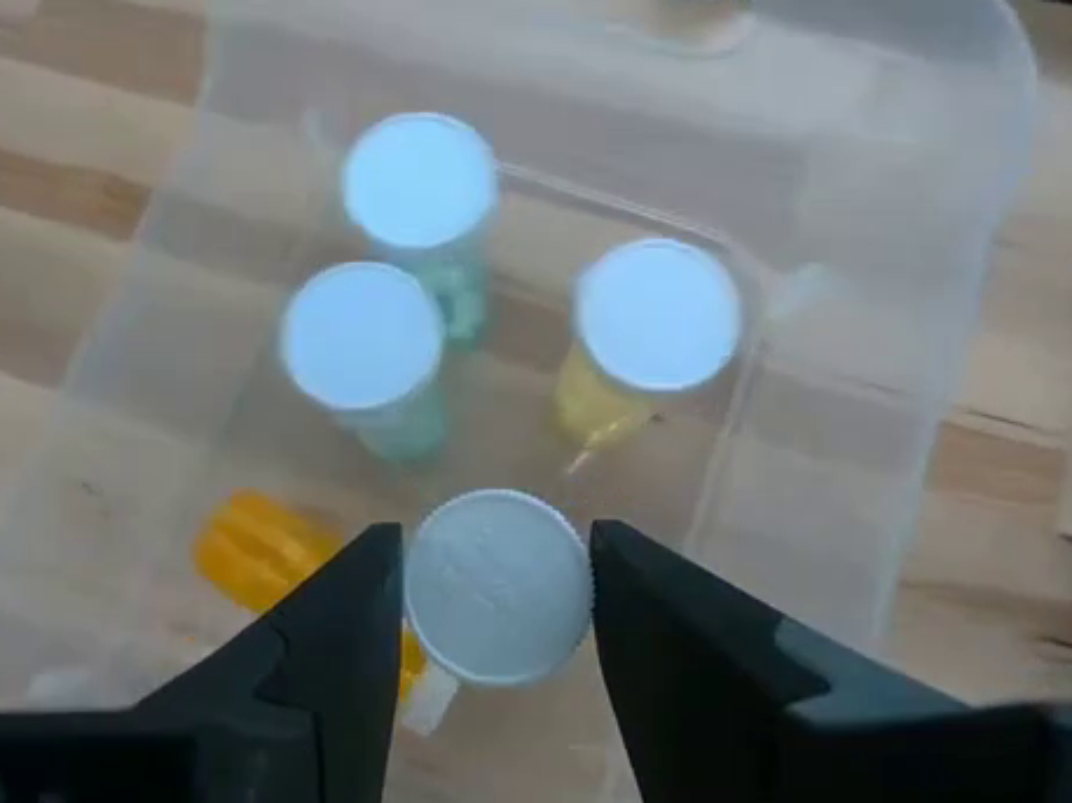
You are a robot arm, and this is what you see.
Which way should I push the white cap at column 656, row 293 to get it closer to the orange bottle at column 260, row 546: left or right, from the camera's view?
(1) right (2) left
2
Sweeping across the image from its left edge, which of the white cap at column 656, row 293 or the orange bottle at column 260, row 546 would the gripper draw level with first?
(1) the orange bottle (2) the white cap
1
